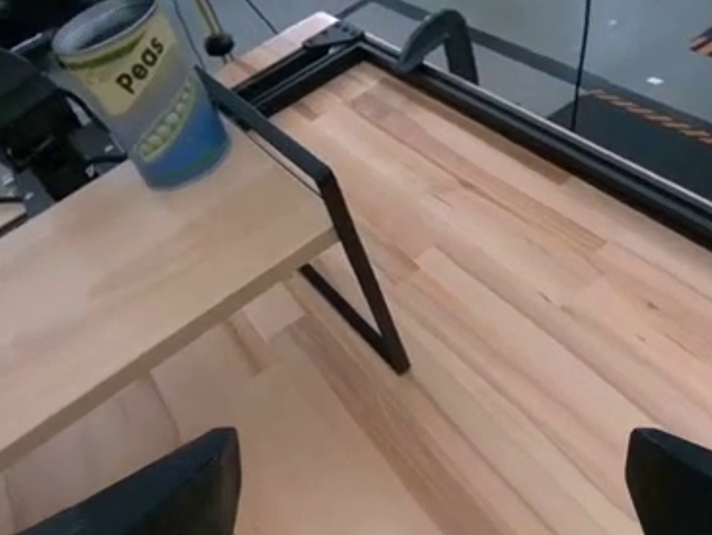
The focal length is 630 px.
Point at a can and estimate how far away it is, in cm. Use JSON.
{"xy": [119, 49], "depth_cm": 34.9}
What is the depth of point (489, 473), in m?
0.39
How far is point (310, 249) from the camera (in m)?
0.35
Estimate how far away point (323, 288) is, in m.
0.53
